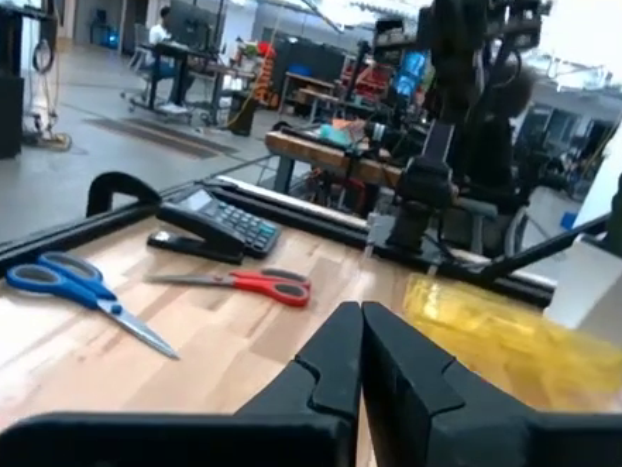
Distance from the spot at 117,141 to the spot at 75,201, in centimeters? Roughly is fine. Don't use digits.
One hundred seventy-seven centimetres.

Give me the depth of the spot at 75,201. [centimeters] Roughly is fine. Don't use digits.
Two hundred ninety-seven centimetres.

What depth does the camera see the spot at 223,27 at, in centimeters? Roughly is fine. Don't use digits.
Five hundred thirty centimetres.

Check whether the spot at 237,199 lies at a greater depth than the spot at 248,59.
No.

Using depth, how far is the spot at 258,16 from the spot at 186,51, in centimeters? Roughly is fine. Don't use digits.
Ninety-two centimetres.

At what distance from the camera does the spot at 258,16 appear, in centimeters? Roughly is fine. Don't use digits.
Five hundred twenty-seven centimetres.

